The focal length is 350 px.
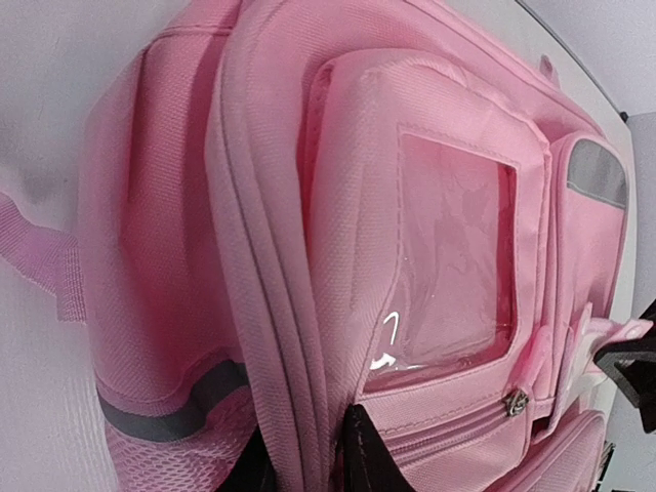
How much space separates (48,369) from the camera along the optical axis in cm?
11.8

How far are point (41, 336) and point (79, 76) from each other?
0.391ft

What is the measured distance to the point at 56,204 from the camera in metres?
0.12

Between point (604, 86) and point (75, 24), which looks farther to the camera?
point (604, 86)

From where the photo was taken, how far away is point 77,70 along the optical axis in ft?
0.40

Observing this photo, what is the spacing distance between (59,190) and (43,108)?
4.0 centimetres

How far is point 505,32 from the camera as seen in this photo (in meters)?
0.27

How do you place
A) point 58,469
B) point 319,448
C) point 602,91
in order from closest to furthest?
point 319,448, point 58,469, point 602,91

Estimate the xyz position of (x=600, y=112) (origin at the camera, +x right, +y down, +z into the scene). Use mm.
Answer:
(461, -209, 418)

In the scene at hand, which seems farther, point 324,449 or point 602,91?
point 602,91

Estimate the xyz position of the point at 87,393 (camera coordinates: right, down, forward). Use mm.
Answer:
(-107, 71, 126)

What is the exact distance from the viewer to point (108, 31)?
0.416ft

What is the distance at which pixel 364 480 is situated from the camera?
0.06 metres

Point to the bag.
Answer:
(267, 205)

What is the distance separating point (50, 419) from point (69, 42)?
0.587 feet

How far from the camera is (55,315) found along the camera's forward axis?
0.396 feet

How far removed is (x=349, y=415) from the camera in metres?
0.08

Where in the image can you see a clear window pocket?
[451, 267]

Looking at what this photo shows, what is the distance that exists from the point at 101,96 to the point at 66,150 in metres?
0.03
